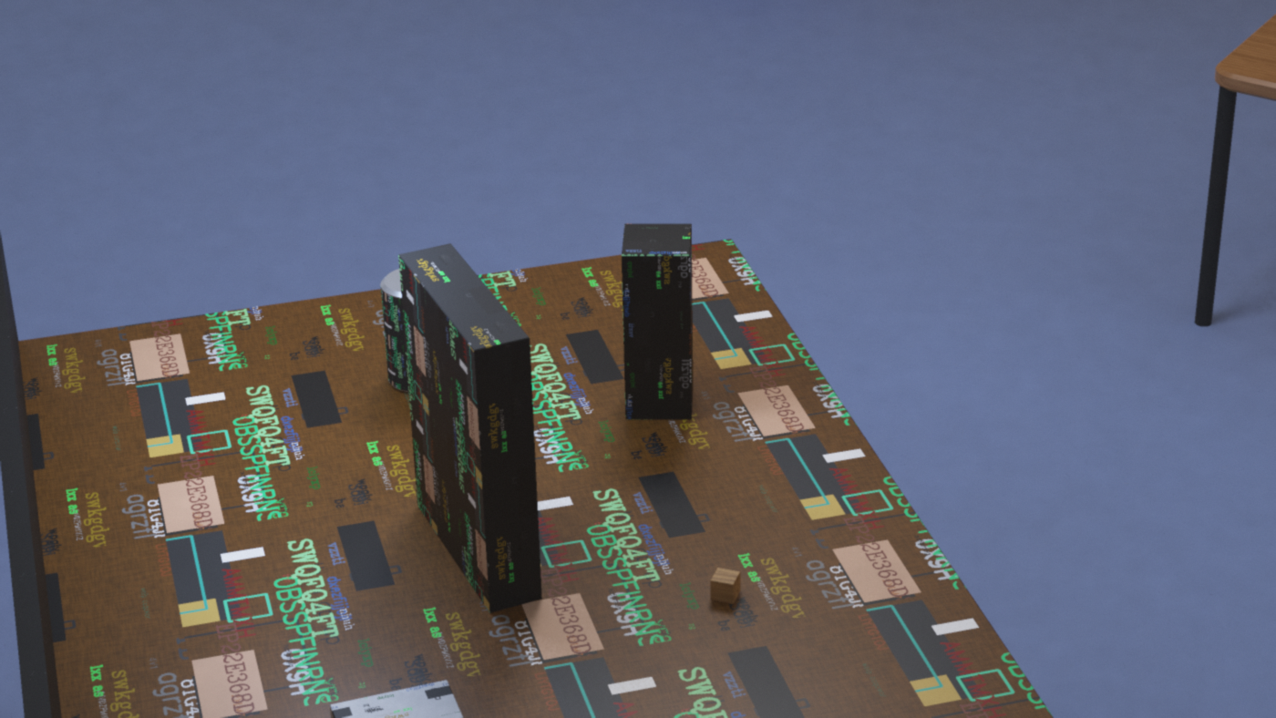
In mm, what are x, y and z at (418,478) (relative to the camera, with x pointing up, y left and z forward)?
(-117, 214, 2424)

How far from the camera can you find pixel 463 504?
229.5cm

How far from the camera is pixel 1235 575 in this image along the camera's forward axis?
3538 millimetres

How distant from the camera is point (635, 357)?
2.548 metres

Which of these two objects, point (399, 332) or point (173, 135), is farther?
point (173, 135)

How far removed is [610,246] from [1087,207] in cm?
88.1

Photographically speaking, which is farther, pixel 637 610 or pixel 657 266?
pixel 657 266

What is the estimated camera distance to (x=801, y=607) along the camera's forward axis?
2.294 meters

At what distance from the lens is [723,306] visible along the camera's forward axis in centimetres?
279.3

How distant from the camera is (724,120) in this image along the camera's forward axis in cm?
491.0

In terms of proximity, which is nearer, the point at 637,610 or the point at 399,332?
the point at 637,610

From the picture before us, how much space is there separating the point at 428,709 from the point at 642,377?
1.787ft

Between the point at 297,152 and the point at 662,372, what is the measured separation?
7.878ft

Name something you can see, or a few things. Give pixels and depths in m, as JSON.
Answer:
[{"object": "cube", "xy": [725, 585], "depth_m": 2.292}]

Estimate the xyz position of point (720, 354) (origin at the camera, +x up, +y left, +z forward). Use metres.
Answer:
(0.004, -0.089, 2.700)

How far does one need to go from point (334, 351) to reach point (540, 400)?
10.04 inches

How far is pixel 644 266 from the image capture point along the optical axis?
8.185 ft

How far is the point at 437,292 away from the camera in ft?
7.372
